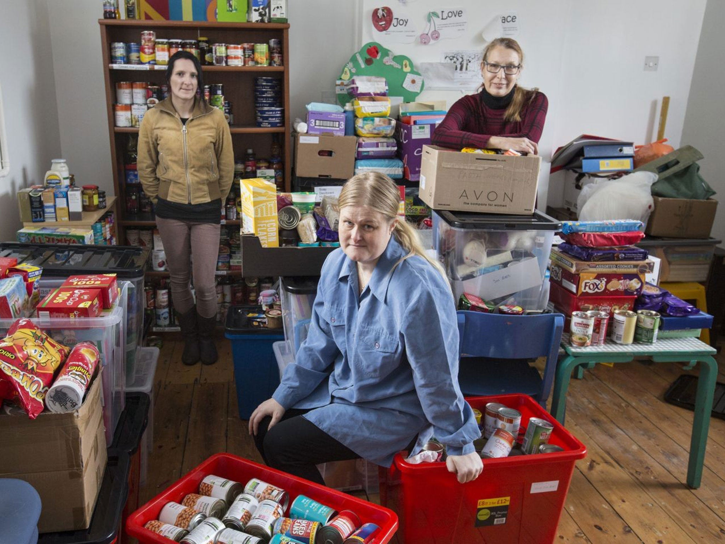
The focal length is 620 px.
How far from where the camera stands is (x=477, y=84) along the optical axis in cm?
389

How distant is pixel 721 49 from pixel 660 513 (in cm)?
311

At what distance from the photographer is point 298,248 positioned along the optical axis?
2.08m

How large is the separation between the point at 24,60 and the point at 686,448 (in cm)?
371

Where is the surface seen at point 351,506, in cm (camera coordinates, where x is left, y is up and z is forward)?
(3, -60, 158)

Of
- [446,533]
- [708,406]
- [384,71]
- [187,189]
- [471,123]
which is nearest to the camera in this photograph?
[446,533]

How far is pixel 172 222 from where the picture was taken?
3.21m

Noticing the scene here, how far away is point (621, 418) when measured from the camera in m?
2.93

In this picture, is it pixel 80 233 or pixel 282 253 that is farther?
pixel 80 233

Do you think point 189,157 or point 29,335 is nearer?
point 29,335

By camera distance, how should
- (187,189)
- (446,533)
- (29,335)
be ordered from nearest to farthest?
1. (29,335)
2. (446,533)
3. (187,189)

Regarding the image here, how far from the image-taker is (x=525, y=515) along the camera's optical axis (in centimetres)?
183

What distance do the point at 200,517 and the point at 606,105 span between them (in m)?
3.70

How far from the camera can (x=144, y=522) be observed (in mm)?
1514

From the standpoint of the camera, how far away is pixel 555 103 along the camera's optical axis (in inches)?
156

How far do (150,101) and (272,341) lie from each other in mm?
1709

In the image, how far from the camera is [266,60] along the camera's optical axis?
11.5 ft

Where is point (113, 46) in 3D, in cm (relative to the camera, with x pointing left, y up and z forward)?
(135, 122, 334)

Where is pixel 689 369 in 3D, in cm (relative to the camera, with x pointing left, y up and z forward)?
(-119, -35, 224)

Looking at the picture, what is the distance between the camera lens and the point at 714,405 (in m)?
3.03

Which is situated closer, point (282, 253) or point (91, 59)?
point (282, 253)

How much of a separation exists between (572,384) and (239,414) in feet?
5.74

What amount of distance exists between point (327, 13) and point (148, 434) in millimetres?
2738
